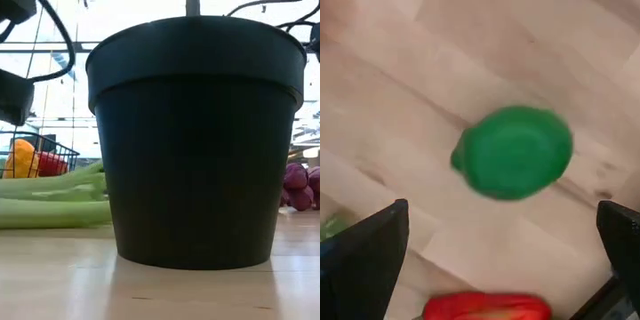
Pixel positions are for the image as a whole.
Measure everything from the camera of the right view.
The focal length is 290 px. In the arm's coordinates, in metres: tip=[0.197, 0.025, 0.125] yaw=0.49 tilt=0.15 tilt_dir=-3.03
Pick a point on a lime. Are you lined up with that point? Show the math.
Lime: pixel (514, 151)
Going straight down, the gripper lands at: (514, 153)
Gap right in the picture ≈ 0.000 m
Gap up in the picture ≈ 0.001 m
Picture right, in the arm's axes = (cos(yaw), sin(yaw)) = (cos(0.49), sin(0.49)) = (0.882, 0.471)
Picture up, in the arm's axes = (-sin(yaw), cos(yaw)) = (-0.471, 0.882)
Move = gap right * picture right + gap up * picture up = 0.000 * (0.882, 0.471) + 0.001 * (-0.471, 0.882) = (0.000, 0.001) m
New position = tip + move = (0.197, 0.025) + (0.000, 0.001) = (0.197, 0.026) m
Length of the move = sqrt(0.000^2 + 0.001^2) = 0.001 m
Lined up (within 0.02 m)? 0.001 < 0.02, so yes
